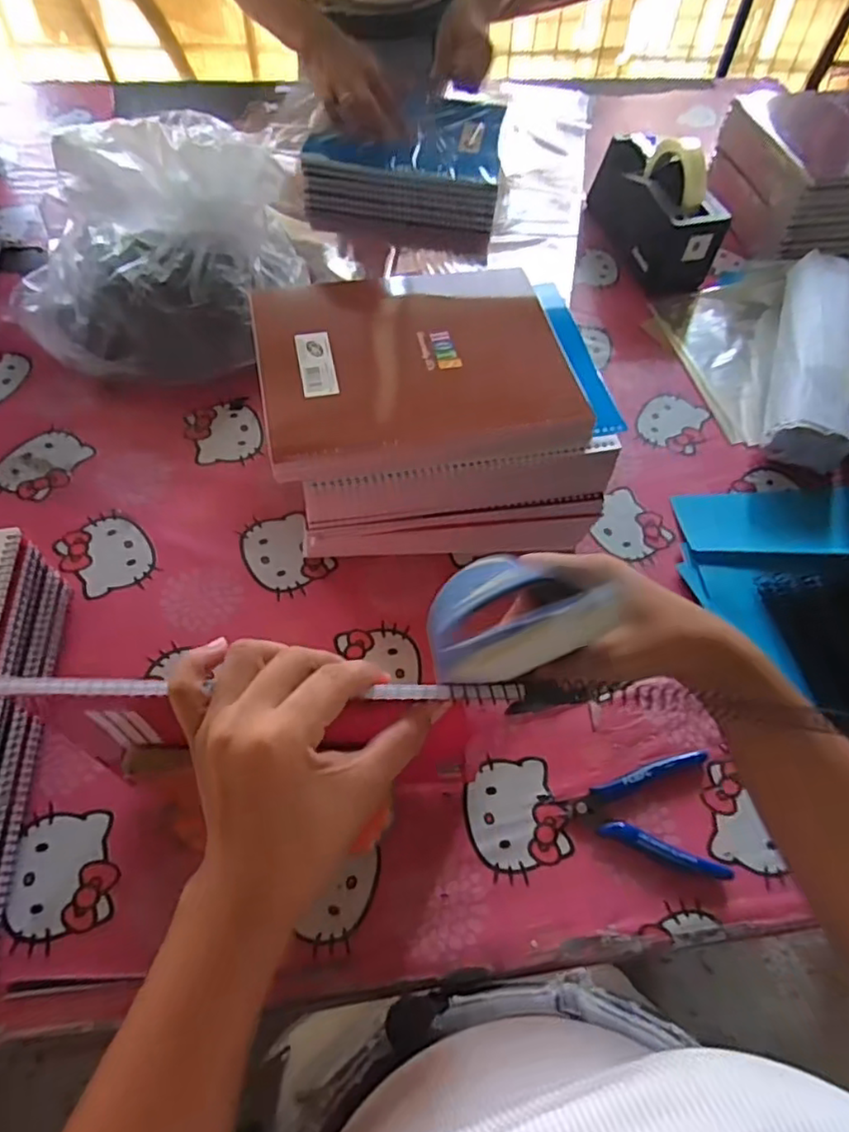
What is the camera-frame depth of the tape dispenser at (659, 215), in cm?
79.5
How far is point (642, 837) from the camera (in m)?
0.467
